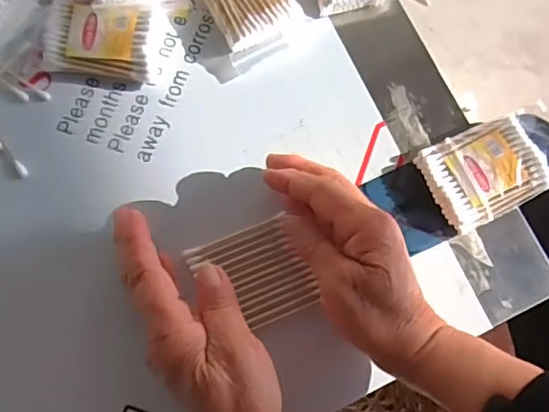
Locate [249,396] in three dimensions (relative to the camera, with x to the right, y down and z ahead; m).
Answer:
(-0.012, 0.095, 0.292)

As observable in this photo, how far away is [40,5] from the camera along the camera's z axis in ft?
1.367

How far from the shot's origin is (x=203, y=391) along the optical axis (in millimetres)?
289

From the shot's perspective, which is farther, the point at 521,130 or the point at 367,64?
the point at 367,64

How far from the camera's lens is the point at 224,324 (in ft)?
1.005

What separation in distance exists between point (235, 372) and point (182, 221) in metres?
0.130

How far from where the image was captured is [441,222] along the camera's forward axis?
385 mm

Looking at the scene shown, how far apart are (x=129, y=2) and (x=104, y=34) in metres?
0.031

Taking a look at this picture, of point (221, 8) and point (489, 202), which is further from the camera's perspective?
point (221, 8)

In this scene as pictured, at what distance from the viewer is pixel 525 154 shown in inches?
14.68

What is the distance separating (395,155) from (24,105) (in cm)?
25.8

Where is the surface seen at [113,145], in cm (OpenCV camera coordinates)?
(-10.9, -4.2, 40.6)

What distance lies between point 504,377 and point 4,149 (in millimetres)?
343

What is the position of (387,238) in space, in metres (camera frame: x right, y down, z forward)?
(0.062, 0.018, 0.310)

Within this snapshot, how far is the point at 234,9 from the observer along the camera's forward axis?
412 millimetres

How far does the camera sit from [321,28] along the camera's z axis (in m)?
0.422

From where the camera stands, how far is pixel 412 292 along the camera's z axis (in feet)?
1.002

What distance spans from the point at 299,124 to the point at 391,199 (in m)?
0.085

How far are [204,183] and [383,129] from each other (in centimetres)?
13.1

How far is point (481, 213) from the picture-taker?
37.5 centimetres
